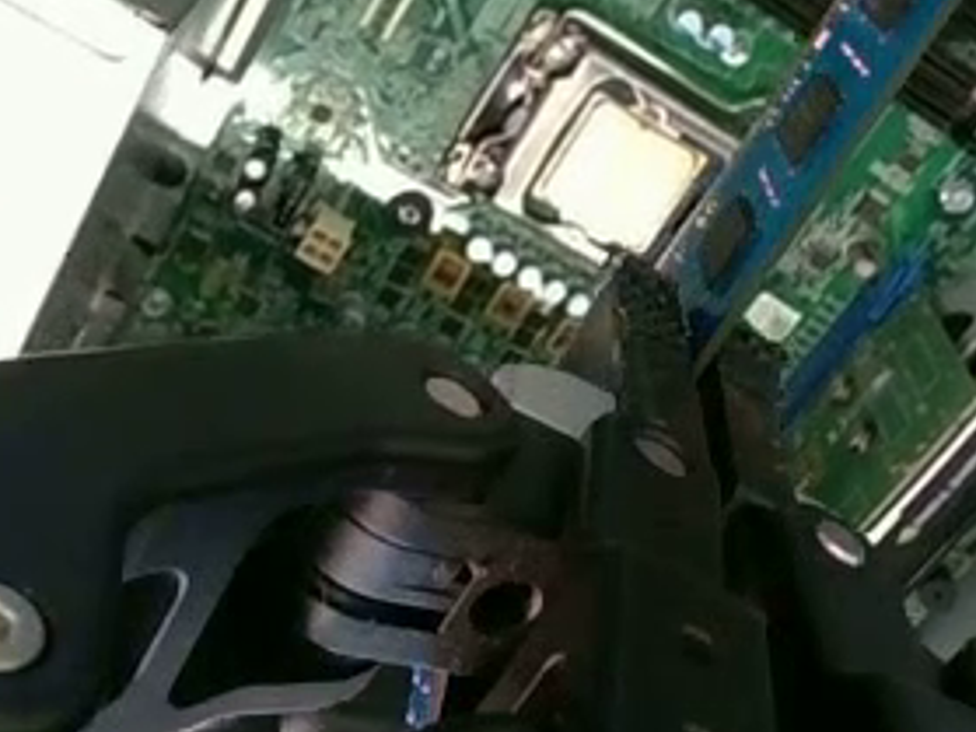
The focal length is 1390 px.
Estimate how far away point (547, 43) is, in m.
0.321
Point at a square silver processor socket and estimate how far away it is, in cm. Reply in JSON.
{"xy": [610, 162], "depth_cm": 33.3}
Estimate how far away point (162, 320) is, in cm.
36.1
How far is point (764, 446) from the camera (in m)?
0.142
